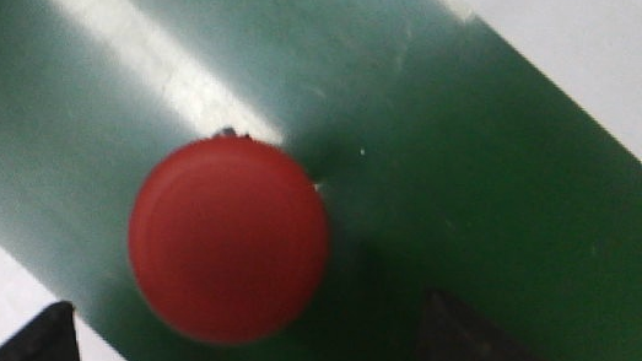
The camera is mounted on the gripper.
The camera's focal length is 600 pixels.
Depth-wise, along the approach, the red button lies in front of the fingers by 0.014 metres.
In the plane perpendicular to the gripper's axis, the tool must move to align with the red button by 0.007 metres to the left and 0.018 metres up.
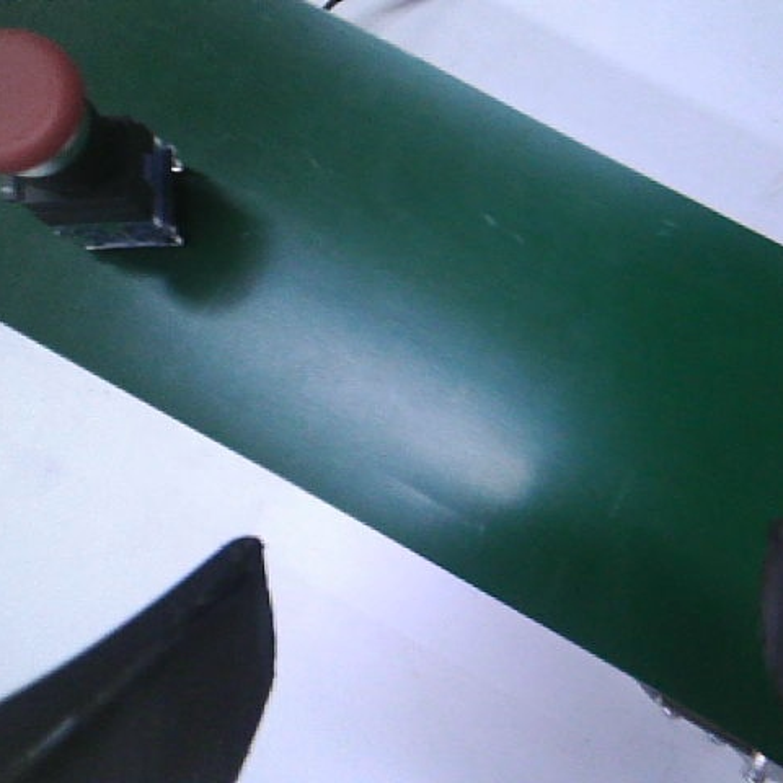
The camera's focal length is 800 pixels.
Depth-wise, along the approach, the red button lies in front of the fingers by 0.104 metres.
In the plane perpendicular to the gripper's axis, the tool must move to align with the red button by 0.115 metres to the left and 0.066 metres up.
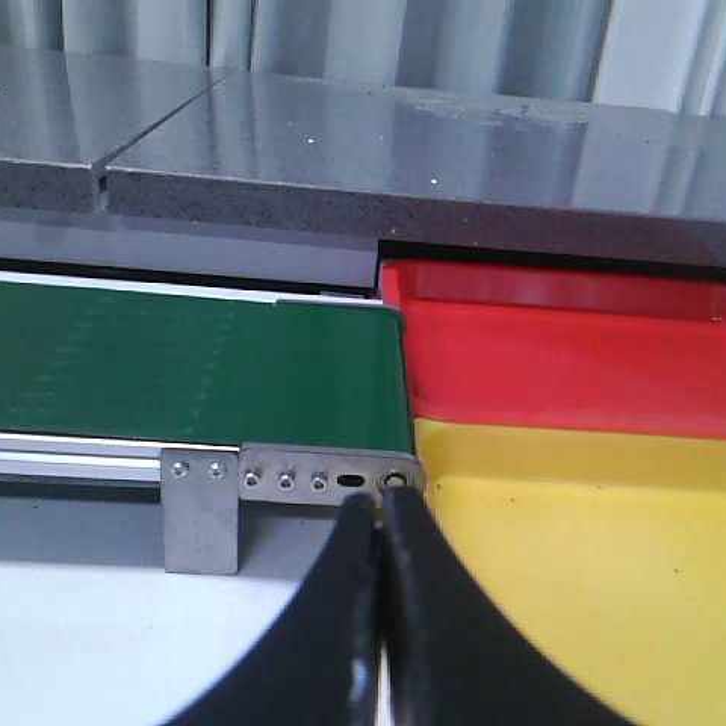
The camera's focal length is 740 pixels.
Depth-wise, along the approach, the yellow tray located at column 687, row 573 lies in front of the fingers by 0.209 metres.
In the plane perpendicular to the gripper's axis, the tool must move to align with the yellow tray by 0.147 metres to the right and 0.163 metres down.
